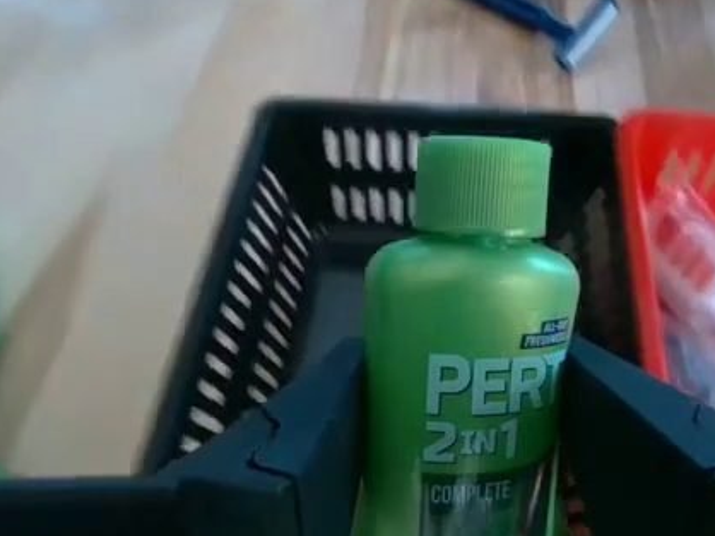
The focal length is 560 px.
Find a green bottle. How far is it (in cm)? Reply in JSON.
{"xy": [469, 288], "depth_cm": 8.2}
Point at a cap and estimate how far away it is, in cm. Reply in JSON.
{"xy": [481, 177], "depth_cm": 8.5}
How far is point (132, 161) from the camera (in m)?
0.234
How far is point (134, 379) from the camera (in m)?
0.184
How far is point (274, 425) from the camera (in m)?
0.068
